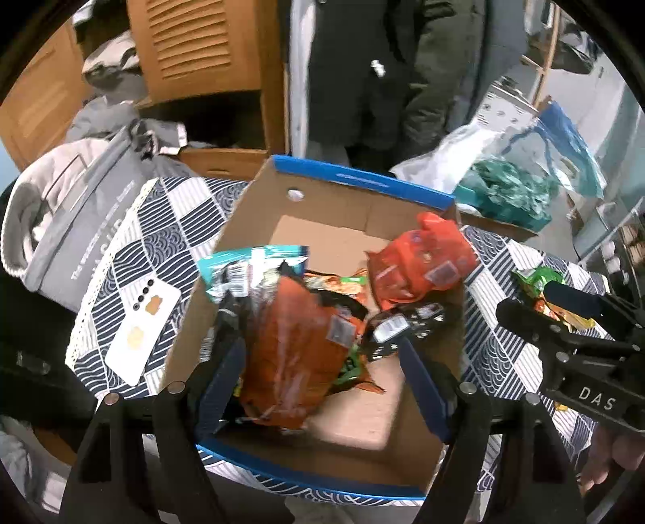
Estimate the distance that separates pixel (419, 437) and pixel (134, 256). (Unit: cm) Tell me briefly.

45.5 cm

Which one is less deep in the scene, pixel (145, 325) or pixel (208, 242)? Tell me briefly.

The nearer one is pixel (145, 325).

what depth is pixel (419, 437) at
(Unit: cm) Tell me briefly.

Pixel (419, 437) sits about 17.4 cm away.

Compare the depth of pixel (288, 253) and pixel (459, 208); which is closer to the camera? Tell me briefly.

Pixel (288, 253), I think.

Estimate how far pixel (208, 242) lies from pixel (145, 325) in the physical scene. (Unit: cm) Tell me briefly.

They're about 15.5 cm apart.

I'm trying to figure out if pixel (261, 452) or pixel (134, 256) is closer to the camera. Which? Tell me briefly.

The nearer one is pixel (261, 452).

Please estimate how far pixel (459, 208) lies from pixel (288, 253). (Unit: cm) Tell me briefly.

I get 41.3 cm.

